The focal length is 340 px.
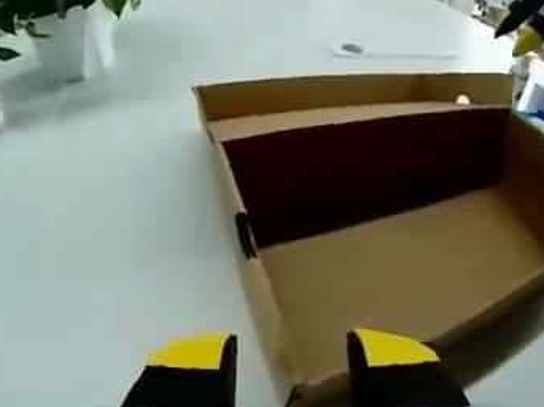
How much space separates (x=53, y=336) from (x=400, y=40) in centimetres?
73.9

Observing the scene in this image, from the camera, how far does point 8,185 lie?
301 millimetres

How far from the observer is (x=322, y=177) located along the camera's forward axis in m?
0.248

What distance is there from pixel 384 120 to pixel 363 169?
0.044 metres

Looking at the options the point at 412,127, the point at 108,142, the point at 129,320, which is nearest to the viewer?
the point at 129,320

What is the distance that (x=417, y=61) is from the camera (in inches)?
21.03

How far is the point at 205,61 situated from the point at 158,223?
0.325 metres

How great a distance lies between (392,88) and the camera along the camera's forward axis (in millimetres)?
391

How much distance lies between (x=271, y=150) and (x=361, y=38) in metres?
0.504

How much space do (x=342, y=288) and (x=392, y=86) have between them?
0.280m

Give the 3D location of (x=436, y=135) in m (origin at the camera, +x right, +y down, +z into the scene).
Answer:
(0.140, -0.057, 0.260)

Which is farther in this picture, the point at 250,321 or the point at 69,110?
the point at 69,110

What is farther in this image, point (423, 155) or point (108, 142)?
point (108, 142)

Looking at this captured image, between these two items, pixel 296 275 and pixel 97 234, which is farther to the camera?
pixel 97 234

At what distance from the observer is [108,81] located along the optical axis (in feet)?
1.488

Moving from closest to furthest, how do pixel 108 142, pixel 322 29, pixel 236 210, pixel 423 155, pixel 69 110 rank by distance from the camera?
pixel 236 210, pixel 423 155, pixel 108 142, pixel 69 110, pixel 322 29

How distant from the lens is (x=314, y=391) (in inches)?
5.13

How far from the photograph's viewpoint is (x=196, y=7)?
735 mm

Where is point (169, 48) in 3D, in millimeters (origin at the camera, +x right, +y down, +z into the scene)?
(-187, -273, 537)

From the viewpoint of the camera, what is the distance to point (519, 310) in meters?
0.216

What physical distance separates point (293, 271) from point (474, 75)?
0.299m

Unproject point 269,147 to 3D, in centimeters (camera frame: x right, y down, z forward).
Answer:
(-0.2, -3.7, 21.8)

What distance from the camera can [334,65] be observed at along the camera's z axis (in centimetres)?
49.2
